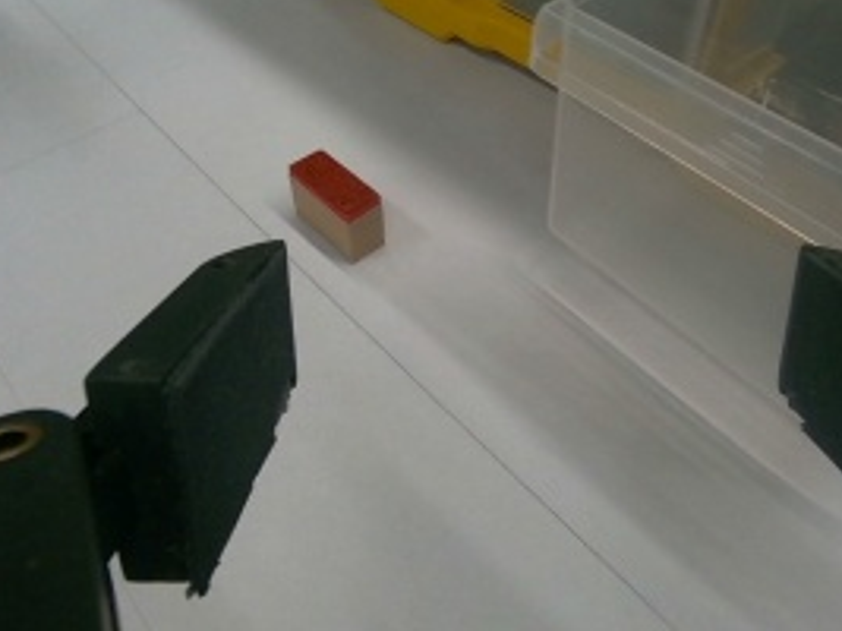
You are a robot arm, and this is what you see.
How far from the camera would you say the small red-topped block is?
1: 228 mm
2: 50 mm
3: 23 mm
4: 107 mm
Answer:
1
